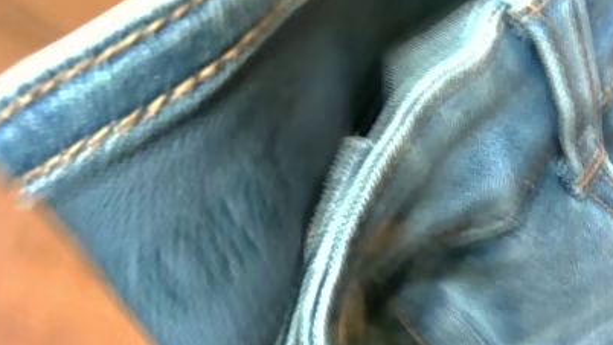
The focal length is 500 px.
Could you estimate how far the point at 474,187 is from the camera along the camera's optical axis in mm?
112

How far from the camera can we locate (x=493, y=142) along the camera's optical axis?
0.379 feet

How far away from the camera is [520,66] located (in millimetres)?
116

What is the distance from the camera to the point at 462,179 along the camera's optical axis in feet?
0.366

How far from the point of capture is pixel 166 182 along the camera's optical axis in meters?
0.068

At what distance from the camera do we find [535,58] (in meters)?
0.117

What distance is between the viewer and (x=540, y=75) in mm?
119

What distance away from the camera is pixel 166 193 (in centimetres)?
6.8

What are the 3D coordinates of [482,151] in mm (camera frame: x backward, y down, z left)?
(-114, -5, -40)

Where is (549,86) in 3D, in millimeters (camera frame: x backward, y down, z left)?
(-121, -21, -60)

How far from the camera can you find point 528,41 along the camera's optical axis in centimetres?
11.5
